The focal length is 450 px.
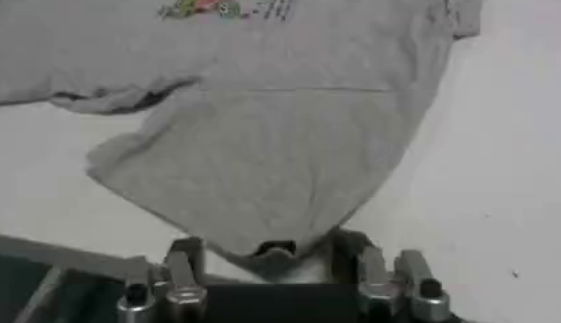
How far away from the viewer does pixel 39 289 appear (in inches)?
38.64

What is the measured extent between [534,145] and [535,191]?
36mm

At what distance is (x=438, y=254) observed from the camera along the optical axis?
224 mm

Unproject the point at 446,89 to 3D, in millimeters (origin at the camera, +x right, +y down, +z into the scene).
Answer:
(112, -49, 308)

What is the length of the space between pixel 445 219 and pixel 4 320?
3.393 feet

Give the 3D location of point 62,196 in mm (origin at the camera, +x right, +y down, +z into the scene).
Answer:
(-144, 23, 289)

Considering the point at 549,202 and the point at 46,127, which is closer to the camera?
the point at 549,202

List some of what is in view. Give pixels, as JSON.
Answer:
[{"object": "T-shirt", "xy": [266, 70]}]

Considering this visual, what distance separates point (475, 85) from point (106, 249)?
0.852 feet

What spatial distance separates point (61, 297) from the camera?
0.979 metres

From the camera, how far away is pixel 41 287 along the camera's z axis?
3.228ft

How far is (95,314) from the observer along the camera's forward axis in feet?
3.110

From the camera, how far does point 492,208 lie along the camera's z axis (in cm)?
23.8

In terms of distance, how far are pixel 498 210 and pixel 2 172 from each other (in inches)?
12.79

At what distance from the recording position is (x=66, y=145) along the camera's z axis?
32.7 cm

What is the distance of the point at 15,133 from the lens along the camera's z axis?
0.344 meters

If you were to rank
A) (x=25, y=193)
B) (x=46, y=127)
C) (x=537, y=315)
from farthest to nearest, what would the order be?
(x=46, y=127) > (x=25, y=193) > (x=537, y=315)

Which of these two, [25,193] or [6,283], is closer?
[25,193]
